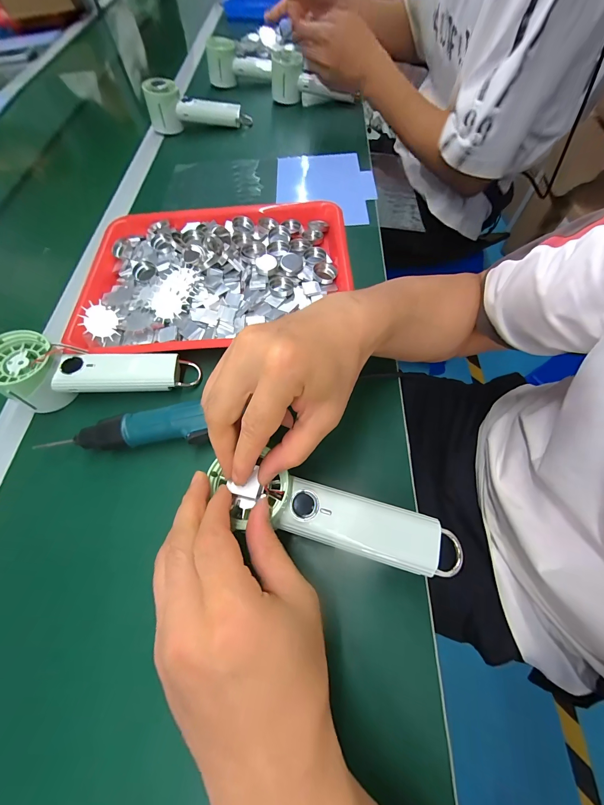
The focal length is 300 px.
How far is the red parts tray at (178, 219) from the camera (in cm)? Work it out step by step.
Edge pixels: (73, 308), (354, 287)
Actual size ~ 36.0 cm
Size in pixels = sqrt((354 - 73)**2 + (308 - 287)**2) = 282 px
Distance = focal length * actual size / size in pixels = 300 * 36.0 / 282 = 38.3 cm
